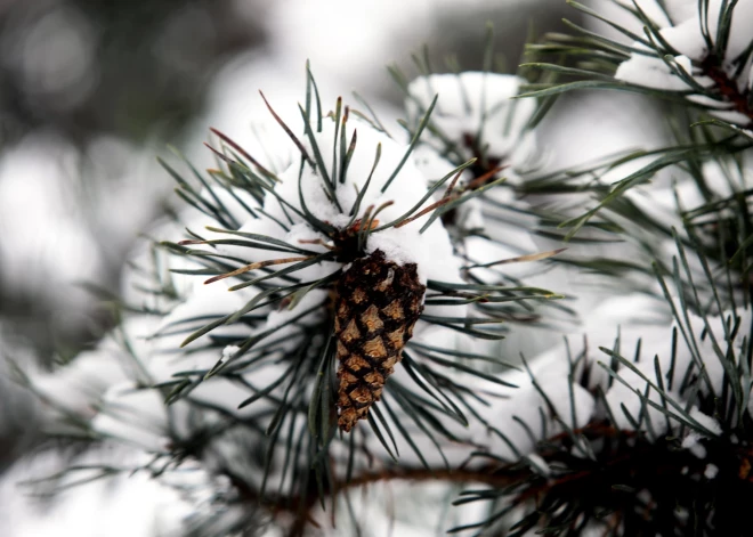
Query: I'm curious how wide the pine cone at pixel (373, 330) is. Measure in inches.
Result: I'd say 0.8 in.
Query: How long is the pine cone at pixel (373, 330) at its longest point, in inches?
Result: 1.9 in, roughly.
